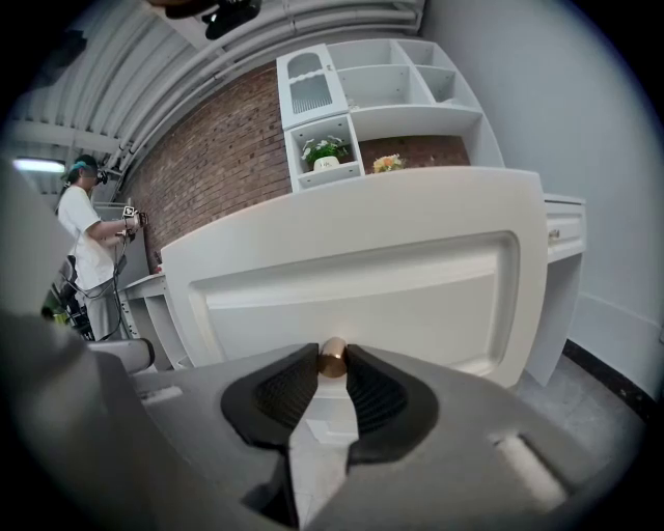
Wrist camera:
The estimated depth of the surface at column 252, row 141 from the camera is 88 cm.
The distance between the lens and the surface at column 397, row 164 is 55 cm.
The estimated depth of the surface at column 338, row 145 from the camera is 60 cm.
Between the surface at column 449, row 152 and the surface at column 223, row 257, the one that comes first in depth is the surface at column 223, row 257.
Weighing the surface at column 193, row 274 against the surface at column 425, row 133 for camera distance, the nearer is the surface at column 193, row 274.
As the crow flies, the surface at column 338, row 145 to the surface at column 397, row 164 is 27 cm.
